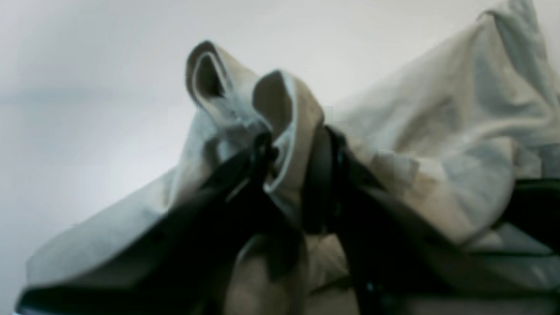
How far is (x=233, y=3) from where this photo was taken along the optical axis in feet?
0.877

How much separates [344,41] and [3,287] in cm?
33.3

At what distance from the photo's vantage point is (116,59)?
0.262 m

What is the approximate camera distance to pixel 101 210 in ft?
0.671

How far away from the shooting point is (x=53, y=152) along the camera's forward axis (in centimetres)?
23.2

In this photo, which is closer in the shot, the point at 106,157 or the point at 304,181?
the point at 304,181

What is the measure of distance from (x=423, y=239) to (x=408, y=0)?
0.844ft

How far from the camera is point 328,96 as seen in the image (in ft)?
0.697

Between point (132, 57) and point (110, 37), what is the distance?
43 mm

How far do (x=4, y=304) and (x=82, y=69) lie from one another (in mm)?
207

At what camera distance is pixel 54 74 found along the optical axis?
266 mm

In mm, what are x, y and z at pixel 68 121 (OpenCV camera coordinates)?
(-193, -33, 242)

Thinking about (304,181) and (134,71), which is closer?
(304,181)

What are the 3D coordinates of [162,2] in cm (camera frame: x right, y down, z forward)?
(-12.7, -16.9, 28.3)

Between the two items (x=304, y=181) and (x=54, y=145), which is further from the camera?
(x=54, y=145)

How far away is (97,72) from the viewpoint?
0.259m

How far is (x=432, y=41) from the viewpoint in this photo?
0.215 metres
